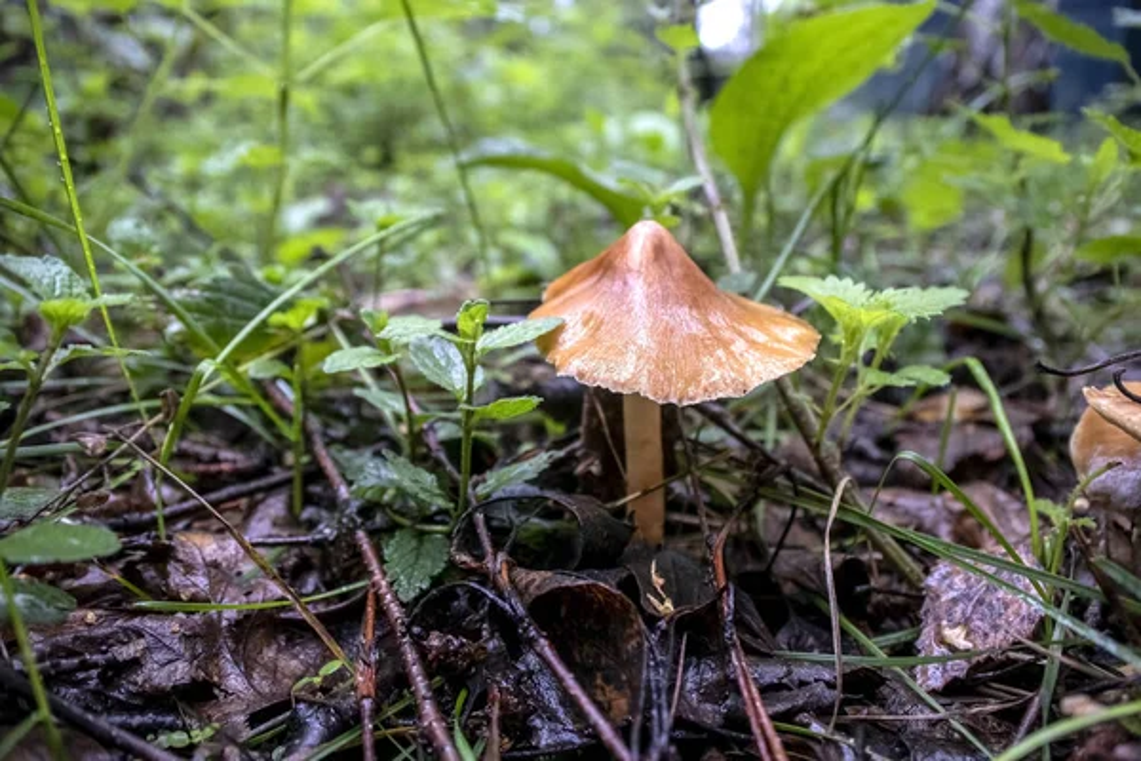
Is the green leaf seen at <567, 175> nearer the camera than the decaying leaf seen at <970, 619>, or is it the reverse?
The decaying leaf
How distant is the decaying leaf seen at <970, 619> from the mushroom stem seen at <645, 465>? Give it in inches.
Approx. 2.4 inches
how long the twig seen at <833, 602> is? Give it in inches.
Approx. 1.5 inches
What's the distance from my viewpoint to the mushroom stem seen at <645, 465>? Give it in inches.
Approx. 7.3 inches
